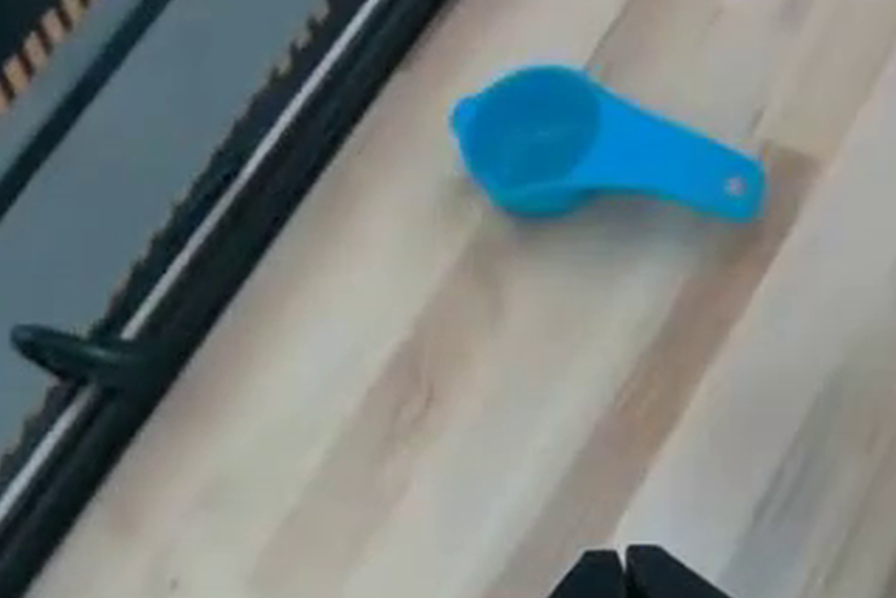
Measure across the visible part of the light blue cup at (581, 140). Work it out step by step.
True size ≈ 11.4 cm
Opposite edges: (457, 139), (716, 143)
Apparent size = √((716 − 457)² + (143 − 139)²) = 259 px
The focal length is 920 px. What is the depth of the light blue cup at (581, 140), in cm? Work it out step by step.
Depth = focal length × true size ÷ apparent size = 920 × 11.4 ÷ 259 = 40.5 cm
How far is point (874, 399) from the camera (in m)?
0.36
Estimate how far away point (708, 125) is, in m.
0.42
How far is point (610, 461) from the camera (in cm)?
37.4
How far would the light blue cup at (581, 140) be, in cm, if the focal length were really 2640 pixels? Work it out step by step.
Depth = focal length × true size ÷ apparent size = 2640 × 11.4 ÷ 259 = 116.2 cm
